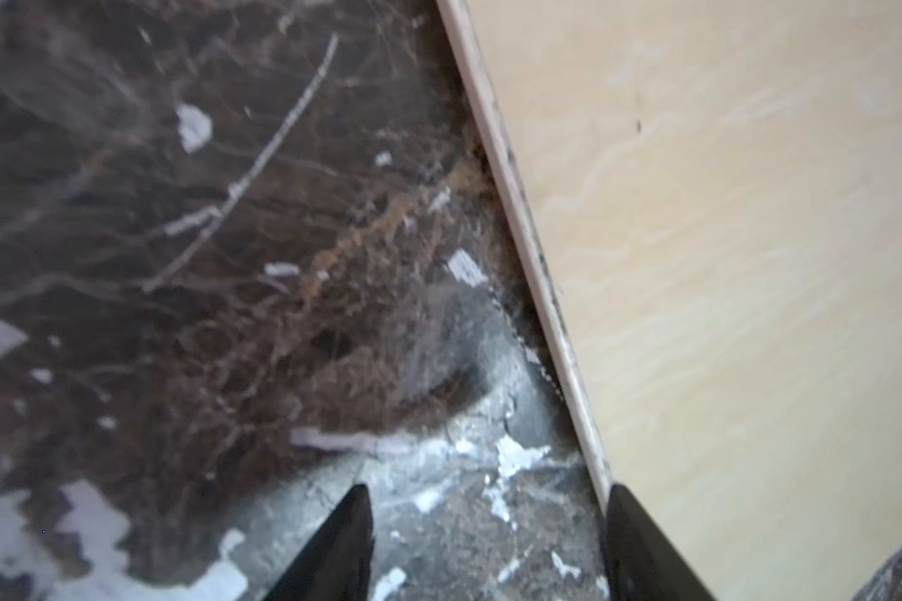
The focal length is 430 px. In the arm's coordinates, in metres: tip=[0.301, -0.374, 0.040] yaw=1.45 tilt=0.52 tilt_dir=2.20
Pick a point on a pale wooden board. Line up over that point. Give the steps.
Pale wooden board: pixel (816, 180)
Going straight down, the gripper lands at: (449, 441)
Error right in the image ≈ 0.123 m
Error up in the image ≈ 0.069 m
Image right, in the arm's axes = (cos(yaw), sin(yaw)) = (cos(1.45), sin(1.45)) = (0.121, 0.993)
Image up, in the arm's axes = (-sin(yaw), cos(yaw)) = (-0.993, 0.121)
Move = error right × image right + error up × image up = 0.123 × (0.121, 0.993) + 0.069 × (-0.993, 0.121) = (-0.054, 0.130) m
New position = tip + move = (0.301, -0.374) + (-0.054, 0.130) = (0.247, -0.244) m
Distance to move = √((-0.054)² + 0.130²) = 0.141 m
Already lined up (within 0.02 m)? 0.141 ≥ 0.02, so no
